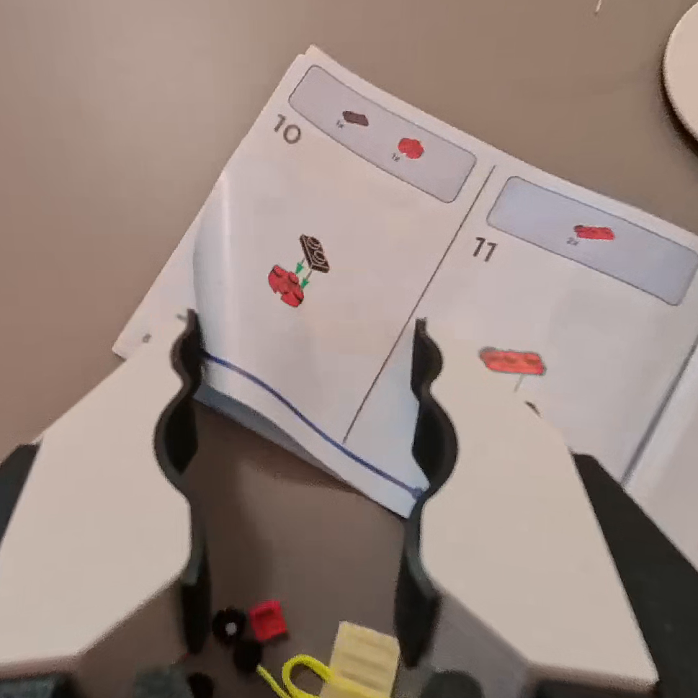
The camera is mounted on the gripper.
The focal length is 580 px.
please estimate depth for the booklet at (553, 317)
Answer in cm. Roughly 16.0 centimetres.
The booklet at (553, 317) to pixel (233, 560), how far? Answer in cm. Roughly 10.5 centimetres.
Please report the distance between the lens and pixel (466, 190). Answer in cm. Roughly 16.8 centimetres.
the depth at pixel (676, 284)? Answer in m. Roughly 0.164 metres.
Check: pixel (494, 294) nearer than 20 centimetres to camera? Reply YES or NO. YES.
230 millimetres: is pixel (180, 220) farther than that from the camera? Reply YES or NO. NO.
